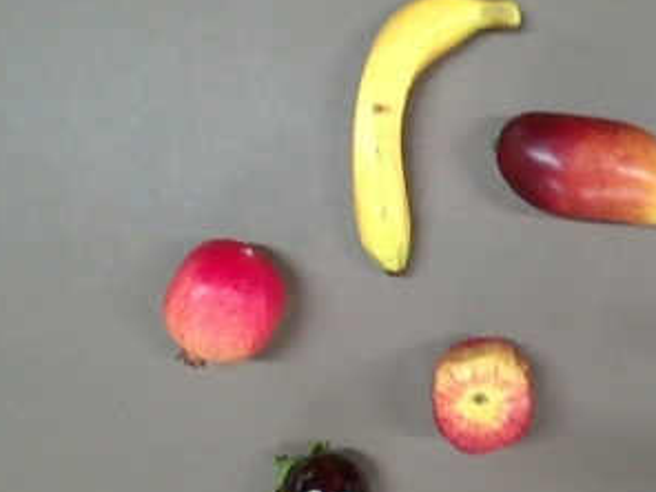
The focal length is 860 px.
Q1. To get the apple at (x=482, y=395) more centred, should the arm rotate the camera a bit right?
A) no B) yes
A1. B

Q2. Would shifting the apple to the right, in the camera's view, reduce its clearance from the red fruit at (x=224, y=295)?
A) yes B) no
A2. B

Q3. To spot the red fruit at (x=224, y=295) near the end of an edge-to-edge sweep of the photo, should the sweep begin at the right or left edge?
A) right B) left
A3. A

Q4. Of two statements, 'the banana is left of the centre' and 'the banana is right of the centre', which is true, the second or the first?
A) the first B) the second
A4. B

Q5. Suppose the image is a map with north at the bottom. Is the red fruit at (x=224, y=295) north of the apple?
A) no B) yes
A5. A

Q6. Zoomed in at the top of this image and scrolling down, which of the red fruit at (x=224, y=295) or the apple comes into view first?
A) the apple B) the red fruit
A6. B

